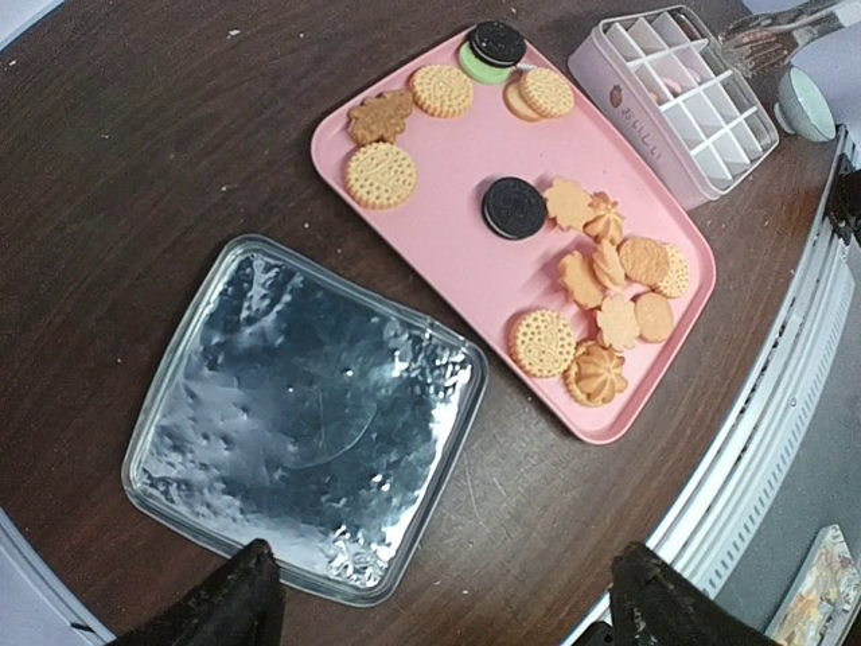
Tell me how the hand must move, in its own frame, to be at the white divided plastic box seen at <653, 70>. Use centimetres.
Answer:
Go 18.0 centimetres right, 16.7 centimetres up and 32.6 centimetres forward.
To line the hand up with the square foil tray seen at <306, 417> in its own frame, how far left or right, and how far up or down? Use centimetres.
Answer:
The sideways and vertical offset from the gripper's axis to the square foil tray seen at <306, 417> is 8.5 centimetres left and 6.6 centimetres down.
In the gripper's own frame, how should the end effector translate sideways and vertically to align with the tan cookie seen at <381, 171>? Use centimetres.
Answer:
In the tool frame, pointing the fingers straight at the tan cookie seen at <381, 171> calls for a shift of 4.3 centimetres left and 6.9 centimetres up.
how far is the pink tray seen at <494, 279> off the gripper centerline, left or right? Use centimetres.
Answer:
Maybe 3.2 centimetres right.
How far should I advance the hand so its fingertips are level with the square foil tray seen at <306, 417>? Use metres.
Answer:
0.155 metres.
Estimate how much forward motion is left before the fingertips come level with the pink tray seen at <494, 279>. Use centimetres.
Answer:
Approximately 23.1 centimetres.
